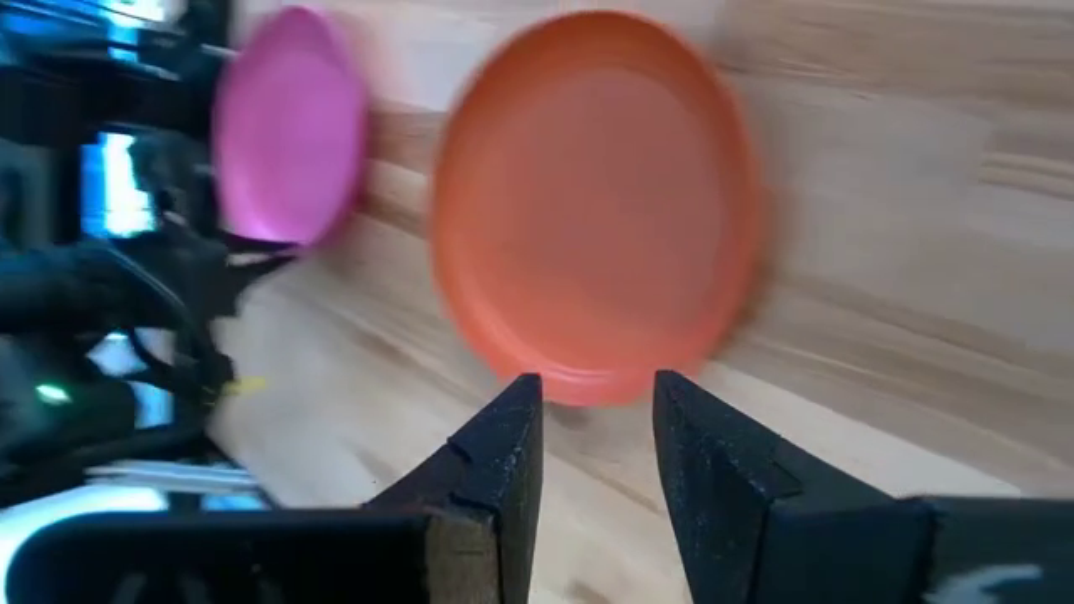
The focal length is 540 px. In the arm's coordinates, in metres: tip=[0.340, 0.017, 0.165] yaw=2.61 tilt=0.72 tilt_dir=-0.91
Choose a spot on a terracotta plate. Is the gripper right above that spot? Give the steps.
Terracotta plate: pixel (598, 212)
Going straight down, the gripper lands at: (815, 312)
Error right in the picture ≈ -0.108 m
Error up in the picture ≈ 0.047 m
Picture right, in the arm's axes = (cos(yaw), sin(yaw)) = (cos(2.61), sin(2.61)) = (-0.862, 0.507)
Picture up, in the arm's axes = (-sin(yaw), cos(yaw)) = (-0.507, -0.862)
Move = error right · picture right + error up · picture up = -0.108 · (-0.862, 0.507) + 0.047 · (-0.507, -0.862) = (0.069, -0.095) m
Goal = tip + move = (0.340, 0.017) + (0.069, -0.095) = (0.409, -0.078) m
Distance to move = √(0.069² + (-0.095)²) = 0.117 m
Lined up (within 0.02 m)? 0.117 ≥ 0.02, so no
